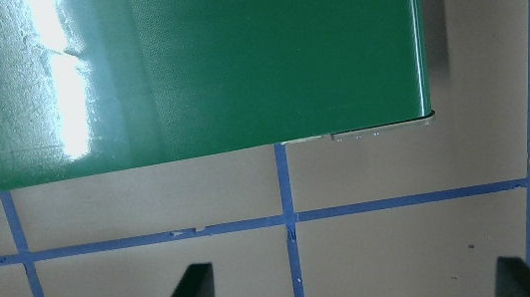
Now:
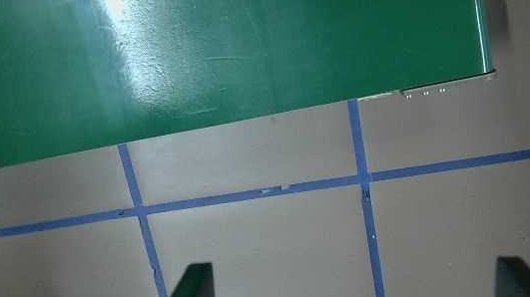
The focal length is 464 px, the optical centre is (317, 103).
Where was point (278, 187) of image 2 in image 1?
[192, 229]
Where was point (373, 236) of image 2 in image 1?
[299, 280]
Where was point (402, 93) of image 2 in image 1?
[332, 137]
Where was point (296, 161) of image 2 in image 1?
[213, 201]
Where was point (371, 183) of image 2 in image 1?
[298, 224]
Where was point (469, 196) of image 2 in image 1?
[402, 236]
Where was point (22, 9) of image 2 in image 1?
out of view
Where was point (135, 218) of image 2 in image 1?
[19, 266]
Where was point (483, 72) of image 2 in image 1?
[421, 115]
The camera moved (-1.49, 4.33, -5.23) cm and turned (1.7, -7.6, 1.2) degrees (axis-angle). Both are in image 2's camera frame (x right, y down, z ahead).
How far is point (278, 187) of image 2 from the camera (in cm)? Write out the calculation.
In image 1: (192, 229)
Lens distortion: small
Corrected for the turn = (192, 229) rotated by (-1.7, 7.6, -1.2) degrees = (258, 242)
Parallax in y = 242 - 187 = 55 px
Pixels from centre = 242 - 103 = 139 px
Depth = (focal length * move down - pixels from centre * move ahead) / parallax = (464 * 4.33 - 139 * (-5.23)) / 55 = (2009.12 - (-726.97)) / 55 = 2736.09 / 55 = 49.7 cm
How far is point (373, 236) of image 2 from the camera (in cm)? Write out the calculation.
In image 1: (299, 280)
Lens distortion: small
Corrected for the turn = (299, 280) rotated by (-1.7, 7.6, -1.2) degrees = (365, 296)
Parallax in y = 296 - 236 = 60 px
Pixels from centre = 296 - 103 = 193 px
Depth = (focal length * move down - pixels from centre * move ahead) / parallax = (464 * 4.33 - 193 * (-5.23)) / 60 = (2009.12 - (-1009.39)) / 60 = 3018.51 / 60 = 50.3 cm
